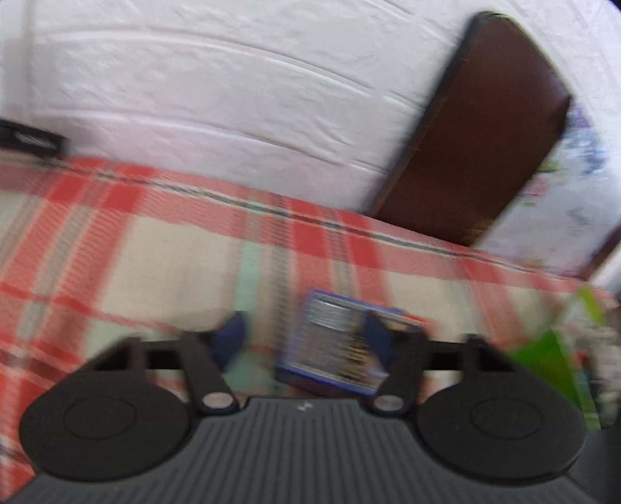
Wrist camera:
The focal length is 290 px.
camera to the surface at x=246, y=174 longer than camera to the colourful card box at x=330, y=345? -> yes
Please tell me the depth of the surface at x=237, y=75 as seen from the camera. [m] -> 0.194 m from the camera.
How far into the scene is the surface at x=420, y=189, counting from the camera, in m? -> That's 0.272 m.
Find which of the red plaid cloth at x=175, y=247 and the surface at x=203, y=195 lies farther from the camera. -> It would be the surface at x=203, y=195.
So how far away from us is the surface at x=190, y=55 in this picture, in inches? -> 6.9 in, roughly.
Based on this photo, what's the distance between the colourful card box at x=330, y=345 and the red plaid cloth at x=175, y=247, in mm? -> Looks like 113 mm.
